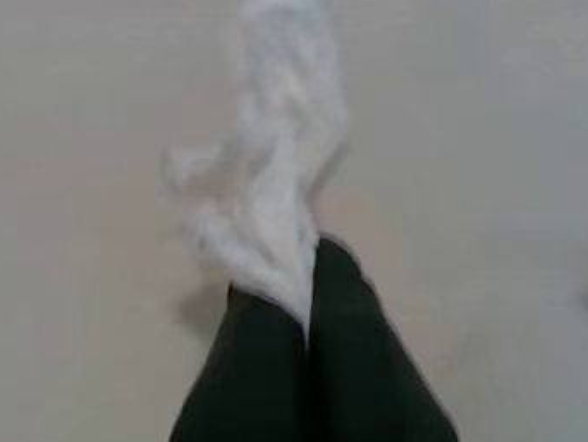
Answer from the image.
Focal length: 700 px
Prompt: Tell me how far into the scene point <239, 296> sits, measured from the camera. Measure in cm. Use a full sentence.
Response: From where the picture was taken, point <239, 296> is about 8.0 centimeters away.

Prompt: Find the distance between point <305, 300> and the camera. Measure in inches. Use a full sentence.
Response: Point <305, 300> appears at a camera distance of 3.1 inches.

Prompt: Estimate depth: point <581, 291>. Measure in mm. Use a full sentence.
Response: Relative to the camera, point <581, 291> sits at a depth of 131 millimeters.

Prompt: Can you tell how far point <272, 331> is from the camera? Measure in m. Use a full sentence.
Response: The range from the camera to point <272, 331> is 0.072 meters.

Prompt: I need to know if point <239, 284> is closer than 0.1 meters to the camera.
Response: Yes

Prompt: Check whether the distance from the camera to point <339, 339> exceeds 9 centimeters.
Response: No

